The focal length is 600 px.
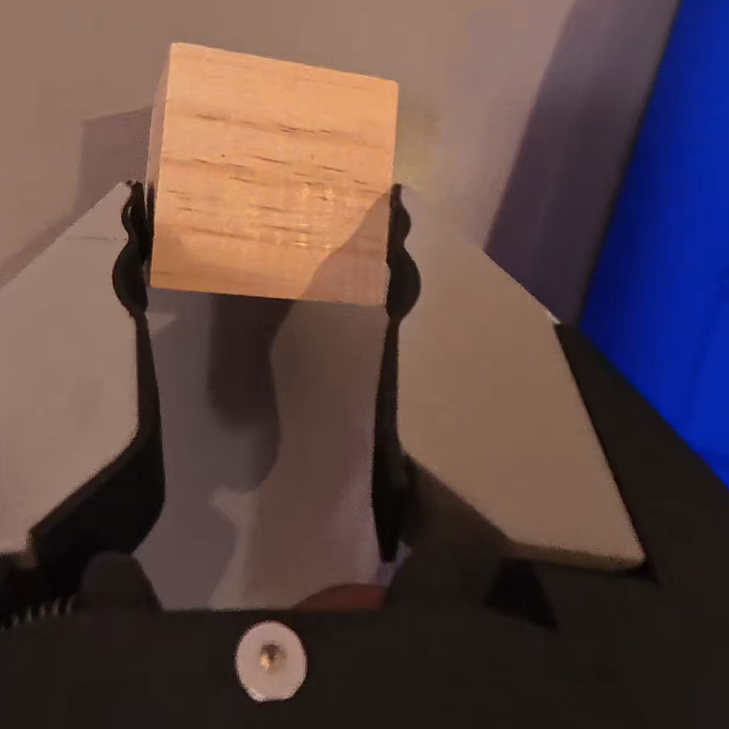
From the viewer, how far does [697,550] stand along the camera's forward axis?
0.241ft

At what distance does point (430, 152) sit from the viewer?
18.7 cm

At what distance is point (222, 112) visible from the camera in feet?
0.358

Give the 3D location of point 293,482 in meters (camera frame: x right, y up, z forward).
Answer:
(-0.023, -0.032, 0.189)

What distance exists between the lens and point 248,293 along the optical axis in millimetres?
118

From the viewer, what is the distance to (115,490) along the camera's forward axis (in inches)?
2.72

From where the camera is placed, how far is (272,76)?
112mm

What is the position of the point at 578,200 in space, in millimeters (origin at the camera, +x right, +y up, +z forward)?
(71, 59, 212)

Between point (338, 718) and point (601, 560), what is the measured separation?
32 mm

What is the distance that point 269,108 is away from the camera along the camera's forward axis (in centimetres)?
11.3

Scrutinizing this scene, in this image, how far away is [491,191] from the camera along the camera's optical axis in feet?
0.650
